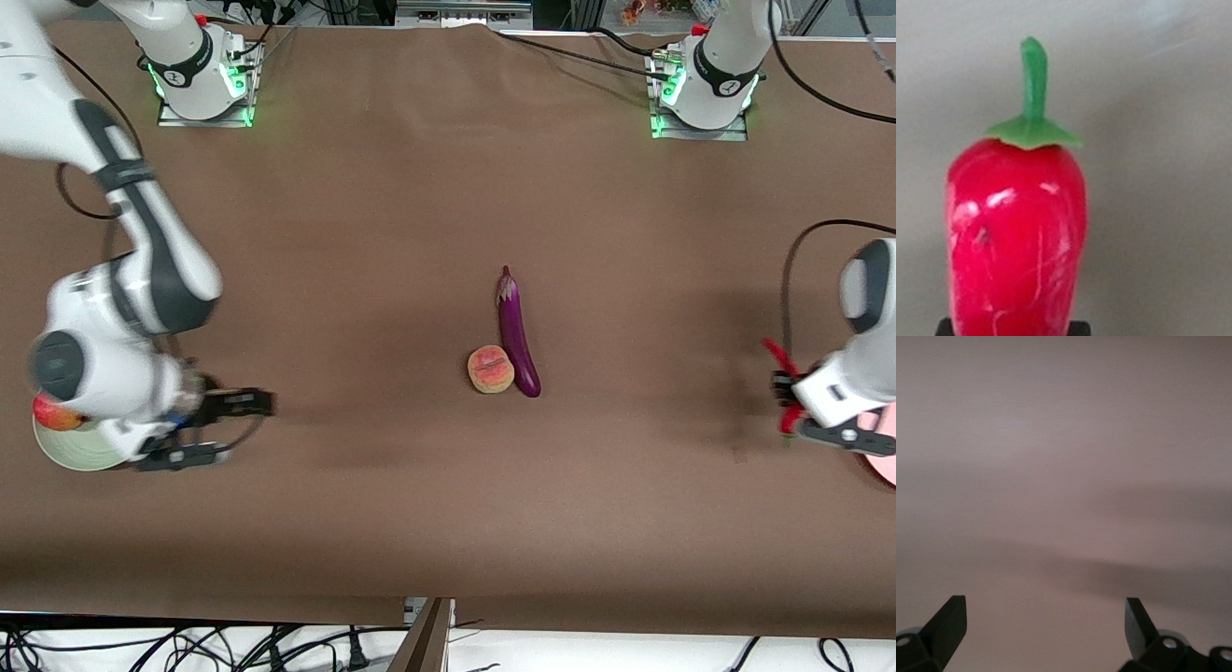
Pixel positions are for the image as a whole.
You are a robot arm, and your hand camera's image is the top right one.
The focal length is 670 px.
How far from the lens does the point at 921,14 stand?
0.26 m

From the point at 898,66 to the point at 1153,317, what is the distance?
148 millimetres

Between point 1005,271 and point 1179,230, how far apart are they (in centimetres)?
15.5

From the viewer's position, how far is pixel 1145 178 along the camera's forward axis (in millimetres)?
272

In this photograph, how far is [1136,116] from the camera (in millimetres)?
266

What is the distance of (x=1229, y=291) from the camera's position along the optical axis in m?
0.28

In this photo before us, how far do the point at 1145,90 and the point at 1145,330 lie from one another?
10.1 centimetres

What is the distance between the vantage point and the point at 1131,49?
0.26 m

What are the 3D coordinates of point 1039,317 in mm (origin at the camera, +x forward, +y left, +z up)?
(138, 5, -30)

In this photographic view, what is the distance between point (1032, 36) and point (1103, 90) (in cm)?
3.5

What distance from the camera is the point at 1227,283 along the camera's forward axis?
28.1cm

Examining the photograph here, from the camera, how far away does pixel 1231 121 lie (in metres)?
0.27

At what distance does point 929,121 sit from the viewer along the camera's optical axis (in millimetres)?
271

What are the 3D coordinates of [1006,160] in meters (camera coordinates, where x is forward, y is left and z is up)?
(0.134, 0.011, 0.002)

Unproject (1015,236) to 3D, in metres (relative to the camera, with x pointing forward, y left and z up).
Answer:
(0.132, 0.009, -0.013)

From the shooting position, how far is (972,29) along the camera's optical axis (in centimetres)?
26.1
